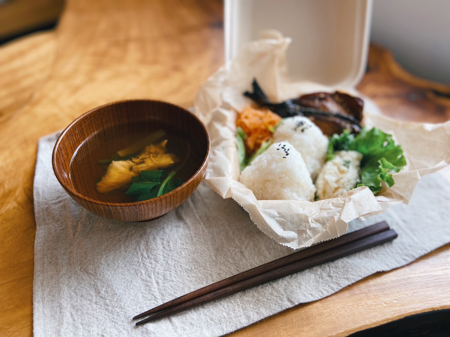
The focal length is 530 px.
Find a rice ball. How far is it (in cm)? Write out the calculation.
Pixel: (279, 174)
Endpoints: (245, 168), (311, 181)
Apparent span = √((311 − 245)² + (181 − 168)²) = 67 px
Actual span ≈ 5.5 cm
Depth = focal length × actual span ÷ apparent span = 530 × 5.5 ÷ 67 = 43.5 cm
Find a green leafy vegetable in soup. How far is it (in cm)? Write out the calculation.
Pixel: (152, 184)
Endpoints: (125, 192), (180, 179)
Apparent span = √((180 − 125)² + (192 − 179)²) = 57 px
Actual span ≈ 4.4 cm
Depth = focal length × actual span ÷ apparent span = 530 × 4.4 ÷ 57 = 40.9 cm
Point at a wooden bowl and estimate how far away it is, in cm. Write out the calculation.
Pixel: (120, 136)
Endpoints: (53, 167), (208, 141)
Apparent span = √((208 − 53)² + (167 − 141)²) = 157 px
Actual span ≈ 12.8 cm
Depth = focal length × actual span ÷ apparent span = 530 × 12.8 ÷ 157 = 43.2 cm
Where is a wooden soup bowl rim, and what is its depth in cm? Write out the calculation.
Pixel: (130, 204)
Endpoints: (53, 167), (209, 150)
Apparent span = √((209 − 53)² + (167 − 150)²) = 157 px
Actual span ≈ 11.4 cm
Depth = focal length × actual span ÷ apparent span = 530 × 11.4 ÷ 157 = 38.5 cm
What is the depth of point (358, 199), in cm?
40.4
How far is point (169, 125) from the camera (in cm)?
46.0
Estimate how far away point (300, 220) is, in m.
0.403
